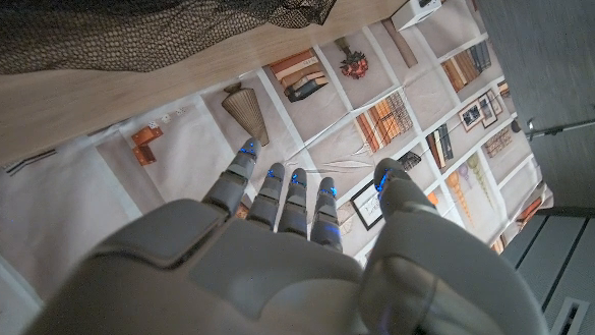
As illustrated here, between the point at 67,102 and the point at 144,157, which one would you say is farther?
the point at 144,157

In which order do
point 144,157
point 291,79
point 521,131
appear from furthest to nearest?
point 521,131 → point 291,79 → point 144,157

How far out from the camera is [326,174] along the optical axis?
0.554m

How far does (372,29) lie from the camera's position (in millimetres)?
661

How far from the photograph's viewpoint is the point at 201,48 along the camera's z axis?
242mm

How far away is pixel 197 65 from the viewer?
385 mm

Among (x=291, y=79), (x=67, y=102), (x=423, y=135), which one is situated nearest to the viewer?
(x=67, y=102)

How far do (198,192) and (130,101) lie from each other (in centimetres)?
17.8

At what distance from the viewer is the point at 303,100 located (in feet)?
1.807

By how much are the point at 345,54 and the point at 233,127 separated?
35.4 centimetres

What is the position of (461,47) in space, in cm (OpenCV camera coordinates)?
(56.3, -37.9, 77.6)

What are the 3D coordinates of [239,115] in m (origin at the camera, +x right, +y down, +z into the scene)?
(-0.122, -0.101, 0.494)

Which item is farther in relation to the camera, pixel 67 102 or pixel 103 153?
pixel 103 153

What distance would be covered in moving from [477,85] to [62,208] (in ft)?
3.719

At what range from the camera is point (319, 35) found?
535 mm

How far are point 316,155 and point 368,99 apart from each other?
0.712 feet

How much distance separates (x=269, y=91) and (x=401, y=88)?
1.304ft

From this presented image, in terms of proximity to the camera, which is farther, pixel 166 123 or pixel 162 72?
pixel 166 123

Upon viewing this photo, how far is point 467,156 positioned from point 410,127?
24.8 cm

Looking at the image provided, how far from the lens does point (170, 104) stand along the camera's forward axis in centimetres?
44.9

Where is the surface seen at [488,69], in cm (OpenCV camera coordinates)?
(69.0, -32.3, 80.6)

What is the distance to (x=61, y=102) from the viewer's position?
297 millimetres

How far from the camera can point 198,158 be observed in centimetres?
46.0
